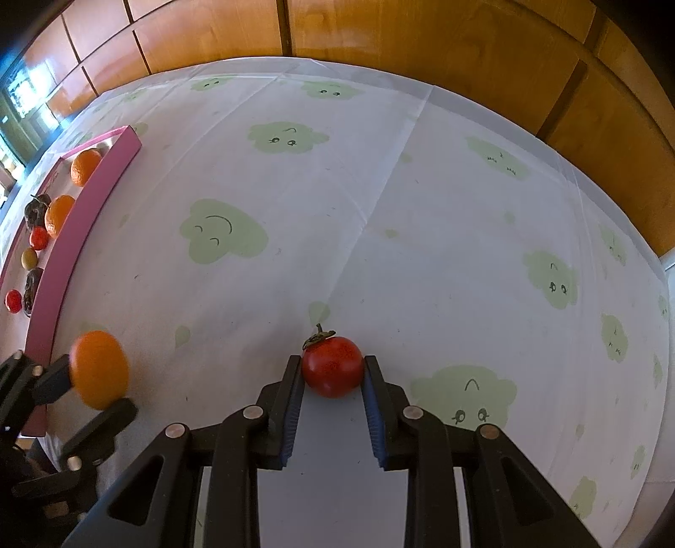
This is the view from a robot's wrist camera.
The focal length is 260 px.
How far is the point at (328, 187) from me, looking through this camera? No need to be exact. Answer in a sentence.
Measured from the camera, the point at (328, 187) is 16 cm away.
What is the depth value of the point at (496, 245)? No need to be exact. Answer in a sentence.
The range from the camera to the point at (496, 245) is 15 cm.
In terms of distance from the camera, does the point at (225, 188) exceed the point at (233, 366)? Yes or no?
Yes
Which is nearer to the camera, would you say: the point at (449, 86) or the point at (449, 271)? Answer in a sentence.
Comparing the point at (449, 86) and the point at (449, 271), the smaller distance from the camera belongs to the point at (449, 271).
